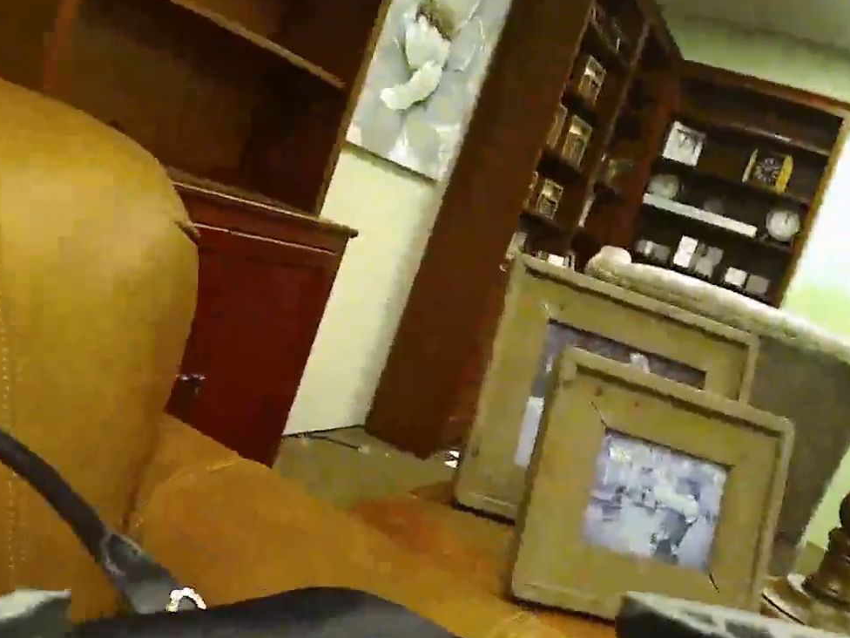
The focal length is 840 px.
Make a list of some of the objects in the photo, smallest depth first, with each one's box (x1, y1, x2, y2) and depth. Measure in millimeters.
- wooden picture frame: [510, 350, 793, 620], 872 mm
- wooden picture frame: [454, 254, 758, 519], 1087 mm

